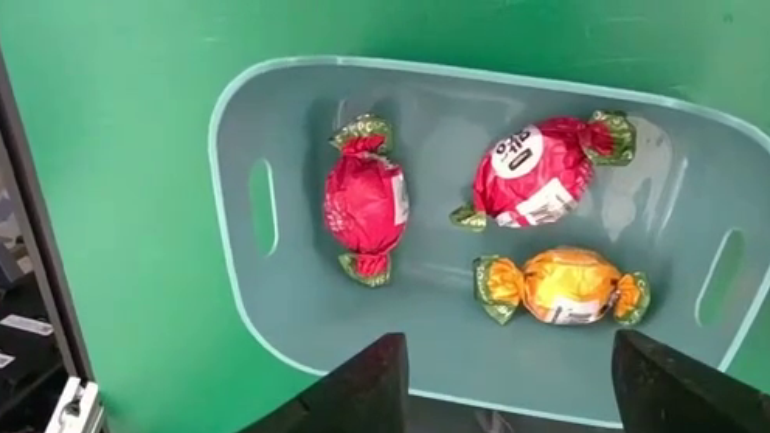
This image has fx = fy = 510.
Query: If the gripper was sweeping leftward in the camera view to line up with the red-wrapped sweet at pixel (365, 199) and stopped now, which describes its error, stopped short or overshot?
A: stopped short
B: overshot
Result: A
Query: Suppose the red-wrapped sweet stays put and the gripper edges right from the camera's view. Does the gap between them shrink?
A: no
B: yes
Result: A
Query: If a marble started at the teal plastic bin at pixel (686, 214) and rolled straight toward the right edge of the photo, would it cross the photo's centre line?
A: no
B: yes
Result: A
